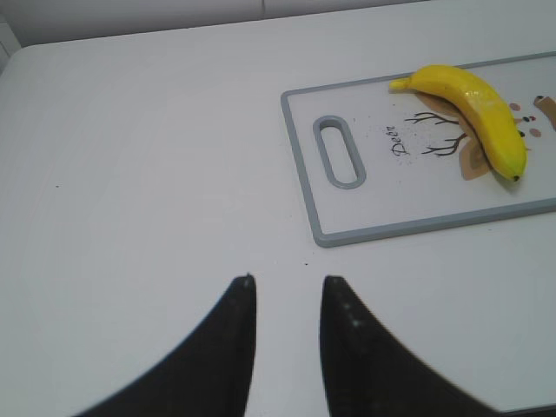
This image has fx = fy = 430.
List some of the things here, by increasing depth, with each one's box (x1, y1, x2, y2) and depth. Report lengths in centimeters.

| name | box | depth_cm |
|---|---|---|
| white cutting board | [282, 53, 556, 247] | 42.3 |
| yellow banana | [389, 65, 527, 181] | 43.4 |

